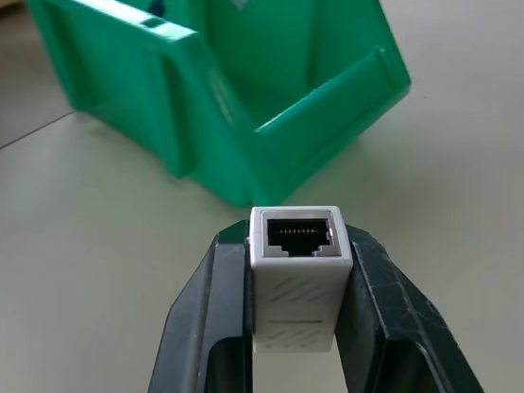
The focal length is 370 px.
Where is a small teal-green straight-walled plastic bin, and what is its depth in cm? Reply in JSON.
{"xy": [199, 71], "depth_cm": 12.7}
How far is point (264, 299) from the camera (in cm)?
7.7
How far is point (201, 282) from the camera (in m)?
0.067
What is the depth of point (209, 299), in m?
0.064
